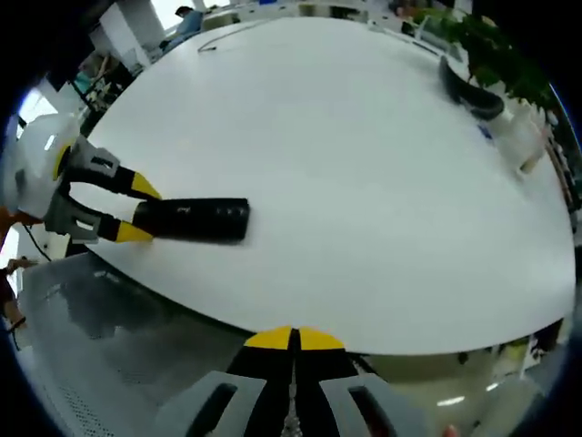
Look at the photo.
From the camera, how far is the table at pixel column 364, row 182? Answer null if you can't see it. 0.180 meters
